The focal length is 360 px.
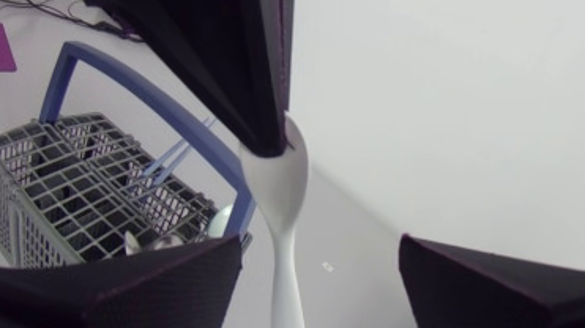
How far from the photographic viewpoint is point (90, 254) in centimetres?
21.3

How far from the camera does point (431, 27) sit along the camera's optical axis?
68.2 cm

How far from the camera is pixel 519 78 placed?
60.3 centimetres

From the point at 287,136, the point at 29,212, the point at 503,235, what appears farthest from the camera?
the point at 503,235

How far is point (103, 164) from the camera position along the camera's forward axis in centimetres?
29.2

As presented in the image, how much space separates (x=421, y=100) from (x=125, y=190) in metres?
0.62

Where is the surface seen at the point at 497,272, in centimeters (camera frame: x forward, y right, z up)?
(6.3, 4.2, -2.3)

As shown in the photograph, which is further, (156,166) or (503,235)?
(503,235)

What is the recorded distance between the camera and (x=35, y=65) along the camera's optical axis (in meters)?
0.55

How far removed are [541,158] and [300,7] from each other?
2.164 feet

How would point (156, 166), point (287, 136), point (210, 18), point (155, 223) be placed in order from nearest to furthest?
1. point (210, 18)
2. point (287, 136)
3. point (155, 223)
4. point (156, 166)

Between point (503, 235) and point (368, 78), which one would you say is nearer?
point (503, 235)

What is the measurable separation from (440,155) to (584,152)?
31.8cm

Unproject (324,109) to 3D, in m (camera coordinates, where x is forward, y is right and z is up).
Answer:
(0.831, 0.073, 0.127)

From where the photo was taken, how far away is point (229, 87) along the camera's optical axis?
0.11 metres

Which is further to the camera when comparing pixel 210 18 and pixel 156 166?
pixel 156 166

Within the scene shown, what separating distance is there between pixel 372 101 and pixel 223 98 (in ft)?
2.28

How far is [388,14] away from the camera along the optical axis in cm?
72.5

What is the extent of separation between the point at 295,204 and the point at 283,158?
0.02 m

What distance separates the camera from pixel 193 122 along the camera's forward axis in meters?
0.23

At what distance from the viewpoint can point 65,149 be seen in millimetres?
277

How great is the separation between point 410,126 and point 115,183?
613mm

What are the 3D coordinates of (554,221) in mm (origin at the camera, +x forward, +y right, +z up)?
(594, 538, -126)
